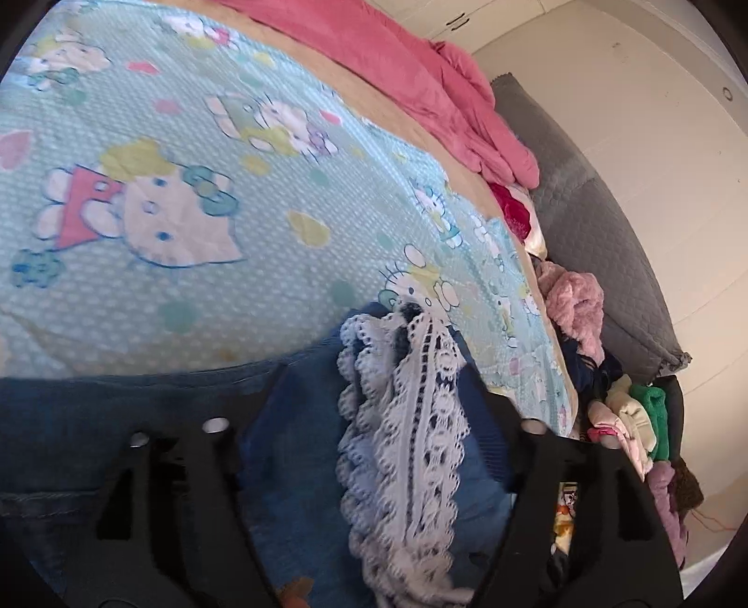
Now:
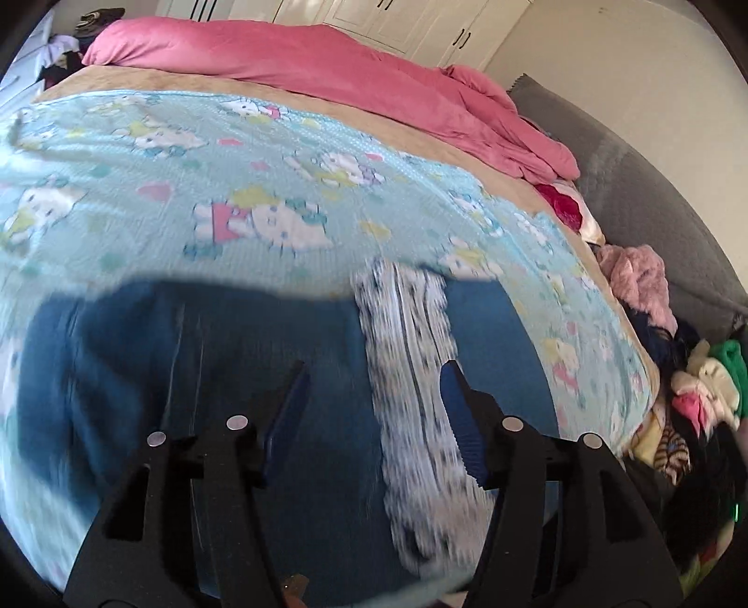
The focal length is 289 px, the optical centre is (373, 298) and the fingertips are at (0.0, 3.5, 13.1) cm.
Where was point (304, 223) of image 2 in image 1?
[202, 212]
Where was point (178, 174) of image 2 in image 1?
[51, 114]
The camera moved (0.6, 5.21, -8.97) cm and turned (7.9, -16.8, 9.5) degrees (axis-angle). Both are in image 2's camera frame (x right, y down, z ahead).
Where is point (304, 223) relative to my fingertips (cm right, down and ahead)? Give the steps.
Match in image 1: (202, 212)
Lens distortion: large, but it mostly cancels out here
Without the rotation = (202, 212) rotated by (-7.9, 16.8, -9.5) degrees = (297, 280)
Parallax in y = 280 - 223 = 57 px
Pixels from centre = 280 - 298 = -18 px
Depth = (focal length * move down - pixels from centre * move ahead) / parallax = (289 * 5.21 - (-18) * (-8.97)) / 57 = (1505.69 - 161.46) / 57 = 1344.23 / 57 = 23.6 cm
Right of the camera ≈ -5.9 cm
Down from the camera ≈ -6.4 cm
From the fingertips = (right, down, depth) - fingertips = (-5.9, -6.4, 23.6) - (0.0, 3.5, 13.1) = (-5.9, -9.9, 10.5) cm
Would closing now pinch that exact spot? no
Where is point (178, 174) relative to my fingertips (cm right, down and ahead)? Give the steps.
Match in image 1: (51, 114)
Lens distortion: too large to triangulate
Depth by eye ≈ 20.7 cm
Right of the camera ≈ -18.3 cm
Down from the camera ≈ -11.6 cm
From the fingertips = (right, down, depth) - fingertips = (-18.3, -11.6, 20.7) - (0.0, 3.5, 13.1) = (-18.3, -15.1, 7.6) cm
Would closing now pinch that exact spot? no
